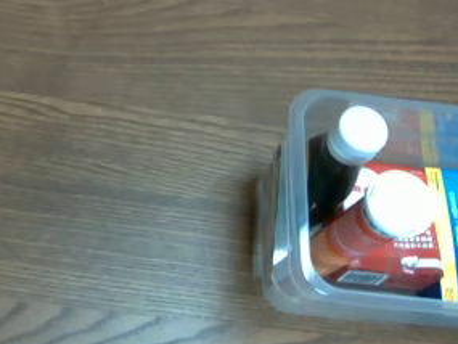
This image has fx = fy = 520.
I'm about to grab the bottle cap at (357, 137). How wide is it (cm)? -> ~3.4 centimetres
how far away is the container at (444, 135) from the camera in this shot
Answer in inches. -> ~13.9 inches
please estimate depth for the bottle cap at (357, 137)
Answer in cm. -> ~29.7 centimetres
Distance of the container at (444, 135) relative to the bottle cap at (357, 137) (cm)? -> ~9.9 centimetres
